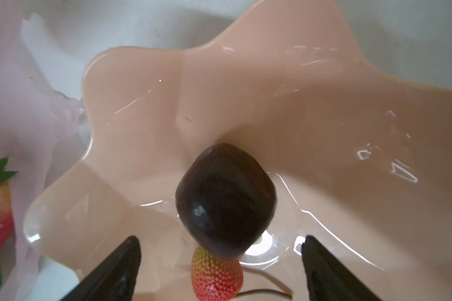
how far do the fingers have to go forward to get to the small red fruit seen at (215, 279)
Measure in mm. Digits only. 15
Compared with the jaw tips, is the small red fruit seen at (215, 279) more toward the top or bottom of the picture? Bottom
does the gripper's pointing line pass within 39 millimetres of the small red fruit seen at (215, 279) No
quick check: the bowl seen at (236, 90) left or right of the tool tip right
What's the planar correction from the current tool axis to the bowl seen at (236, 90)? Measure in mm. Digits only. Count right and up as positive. [12, 61]
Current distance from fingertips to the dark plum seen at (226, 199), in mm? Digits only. 22
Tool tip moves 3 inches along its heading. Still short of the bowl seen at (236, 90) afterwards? No
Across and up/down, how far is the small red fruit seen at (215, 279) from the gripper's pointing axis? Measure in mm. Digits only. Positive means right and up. [-1, -53]
